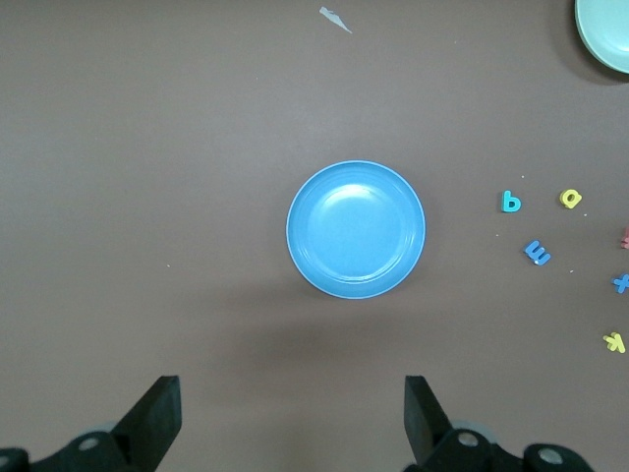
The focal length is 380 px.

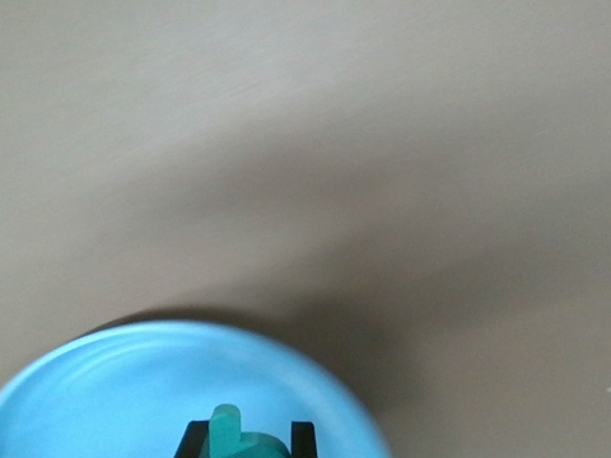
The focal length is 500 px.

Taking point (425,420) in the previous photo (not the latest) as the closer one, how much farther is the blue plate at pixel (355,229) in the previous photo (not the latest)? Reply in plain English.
0.438 m, approximately.
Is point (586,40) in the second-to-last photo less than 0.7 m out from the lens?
Yep
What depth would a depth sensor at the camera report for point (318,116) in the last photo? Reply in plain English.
The camera is 0.206 m from point (318,116) in the last photo.
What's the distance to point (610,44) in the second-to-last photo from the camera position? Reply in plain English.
Estimated at 0.524 m.
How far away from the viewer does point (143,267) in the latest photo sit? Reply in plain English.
Point (143,267) in the latest photo sits about 0.215 m away.
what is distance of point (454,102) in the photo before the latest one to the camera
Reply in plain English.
I'd estimate 0.543 m.
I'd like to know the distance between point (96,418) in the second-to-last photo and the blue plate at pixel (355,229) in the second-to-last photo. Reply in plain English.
I get 0.504 m.
